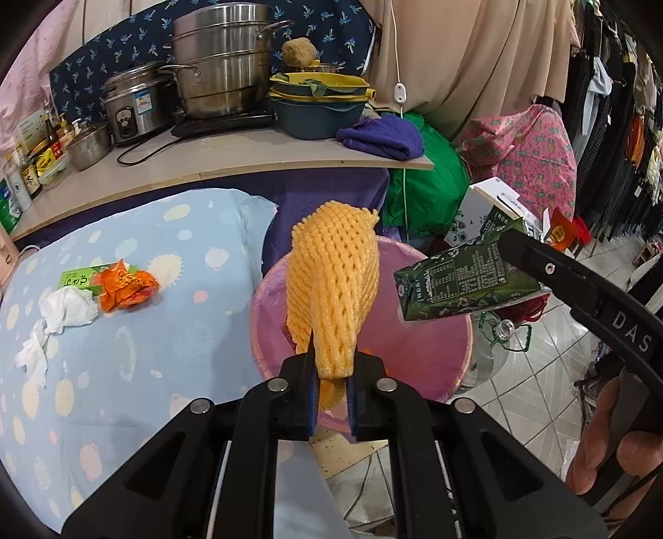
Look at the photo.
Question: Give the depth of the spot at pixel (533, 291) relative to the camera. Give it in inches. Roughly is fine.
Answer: 4

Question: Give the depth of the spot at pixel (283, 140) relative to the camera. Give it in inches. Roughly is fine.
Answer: 20

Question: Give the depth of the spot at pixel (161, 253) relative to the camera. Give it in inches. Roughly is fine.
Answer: 12

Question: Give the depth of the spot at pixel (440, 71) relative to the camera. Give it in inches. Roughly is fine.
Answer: 25

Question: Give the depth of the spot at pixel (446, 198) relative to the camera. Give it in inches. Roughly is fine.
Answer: 26

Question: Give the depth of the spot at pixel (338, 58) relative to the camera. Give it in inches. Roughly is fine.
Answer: 25

